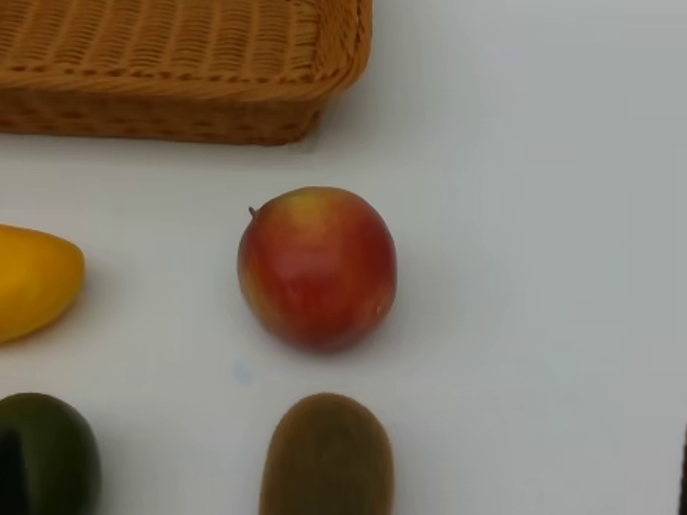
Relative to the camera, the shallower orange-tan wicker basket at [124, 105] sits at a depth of 52 centimetres.
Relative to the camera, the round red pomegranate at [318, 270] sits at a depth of 41 centimetres.
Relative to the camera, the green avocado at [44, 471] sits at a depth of 37 centimetres.
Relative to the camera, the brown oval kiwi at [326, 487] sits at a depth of 37 centimetres.
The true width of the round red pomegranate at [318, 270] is 7 centimetres.
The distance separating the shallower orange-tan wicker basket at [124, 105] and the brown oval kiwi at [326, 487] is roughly 25 centimetres.
